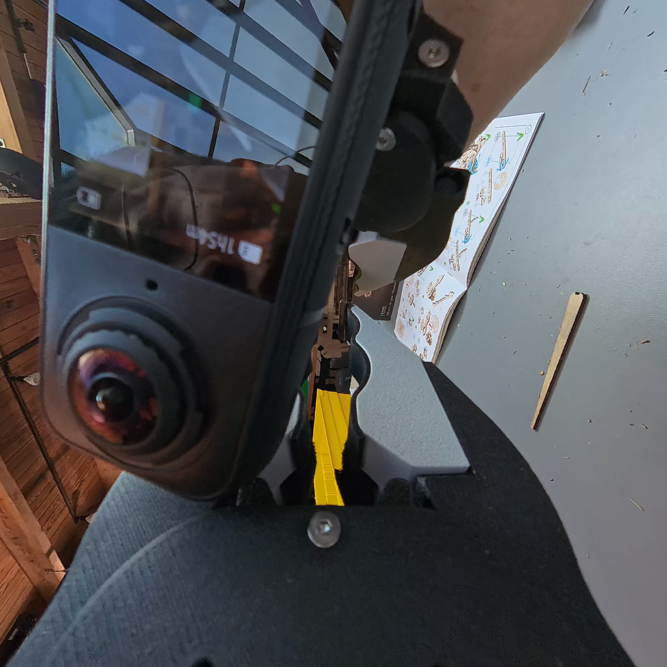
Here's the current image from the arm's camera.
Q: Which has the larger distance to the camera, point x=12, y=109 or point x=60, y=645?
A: point x=12, y=109
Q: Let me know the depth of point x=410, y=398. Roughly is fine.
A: ~8 centimetres
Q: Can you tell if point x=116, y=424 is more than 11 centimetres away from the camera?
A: nope
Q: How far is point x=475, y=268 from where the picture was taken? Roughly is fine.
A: ~29 centimetres
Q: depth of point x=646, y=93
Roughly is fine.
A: ~16 centimetres
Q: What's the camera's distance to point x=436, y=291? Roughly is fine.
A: ~35 centimetres
